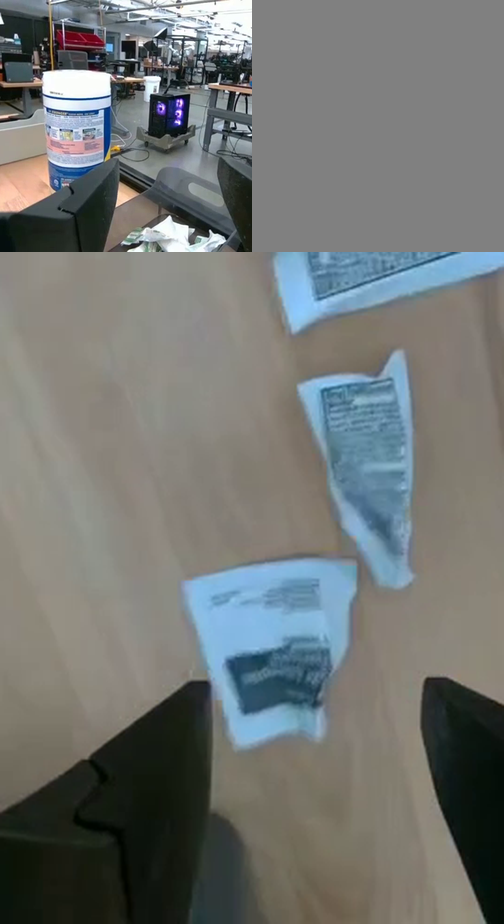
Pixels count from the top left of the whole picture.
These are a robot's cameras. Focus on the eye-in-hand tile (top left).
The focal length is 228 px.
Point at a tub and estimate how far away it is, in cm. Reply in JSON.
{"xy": [76, 129], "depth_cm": 35.4}
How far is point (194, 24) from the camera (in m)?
5.199
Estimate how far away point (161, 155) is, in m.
2.743
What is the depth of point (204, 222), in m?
0.334
